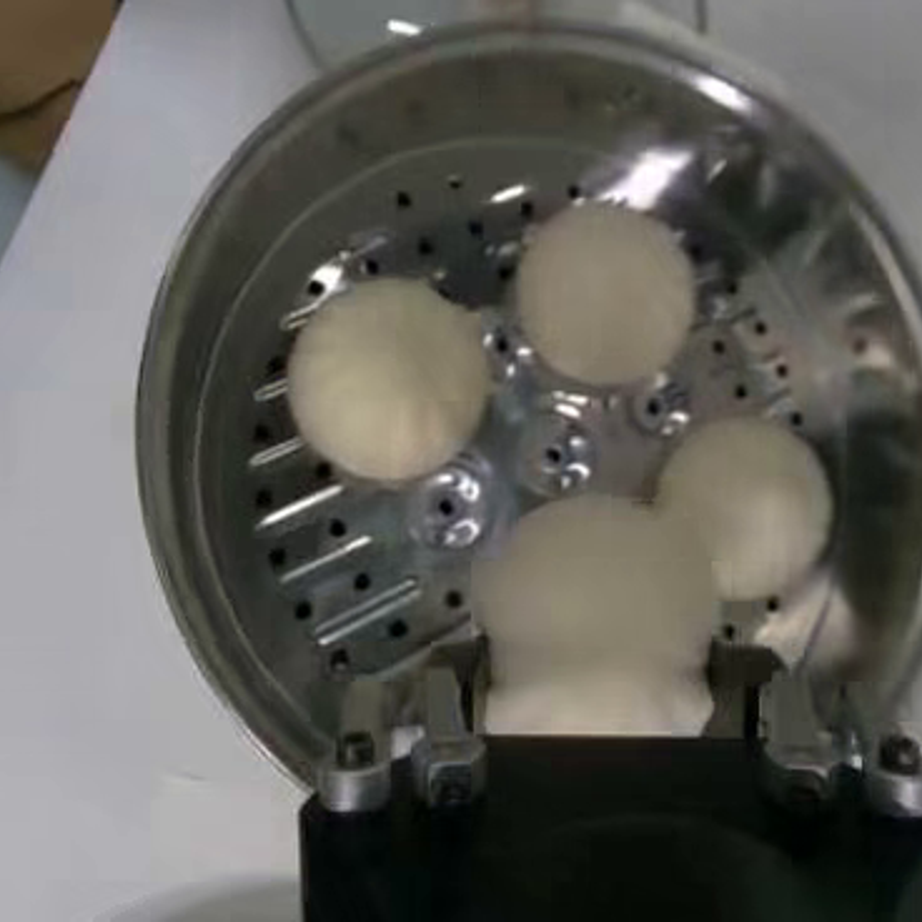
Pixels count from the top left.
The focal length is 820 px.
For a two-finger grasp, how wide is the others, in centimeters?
7.4 cm
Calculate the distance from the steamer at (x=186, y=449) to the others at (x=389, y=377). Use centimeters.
7.4 cm
